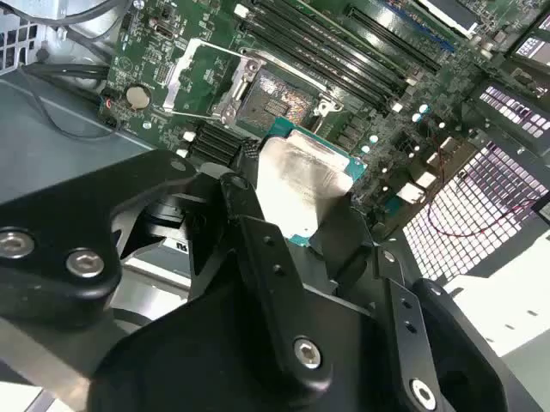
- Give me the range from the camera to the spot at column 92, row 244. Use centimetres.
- 7 cm.
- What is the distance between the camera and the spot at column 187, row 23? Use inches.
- 11 in.
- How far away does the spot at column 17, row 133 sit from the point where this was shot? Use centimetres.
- 26 cm.
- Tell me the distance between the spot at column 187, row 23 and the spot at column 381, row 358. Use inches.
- 11 in.
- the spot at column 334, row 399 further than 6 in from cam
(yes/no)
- No.
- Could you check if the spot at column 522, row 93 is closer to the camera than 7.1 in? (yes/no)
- No.
